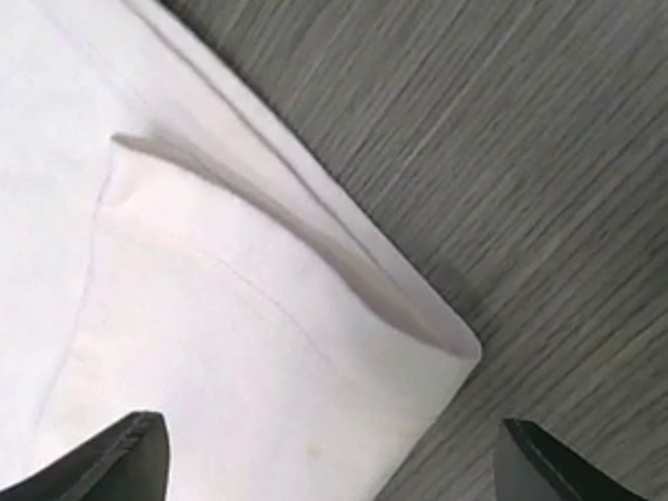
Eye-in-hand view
Q1. Report the point-to-point distance between the spot at pixel <212, 332> and the spot at pixel <524, 143>.
A. 10.6 cm
B. 20.8 cm
A1. A

Q2. camera to the spot at pixel <212, 332> distance pls
A. 90.2 cm
B. 13.2 cm
C. 47.6 cm
D. 25.1 cm
A2. D

Q3. the depth at the spot at pixel <662, 214>?
A. 55.5 cm
B. 31.7 cm
C. 10.3 cm
D. 18.1 cm
A3. D

Q4. Say the depth of the spot at pixel <524, 143>.
A. 34.2 cm
B. 19.7 cm
A4. B

Q5. Kindly provide the distance between the spot at pixel <317, 266> and the spot at pixel <662, 214>.
A. 15.1 cm
B. 8.6 cm
C. 46.9 cm
D. 26.6 cm
A5. B

Q6. Who's closer to the camera, the spot at pixel <317, 266> or the spot at pixel <38, 27>?
A. the spot at pixel <317, 266>
B. the spot at pixel <38, 27>
A6. A

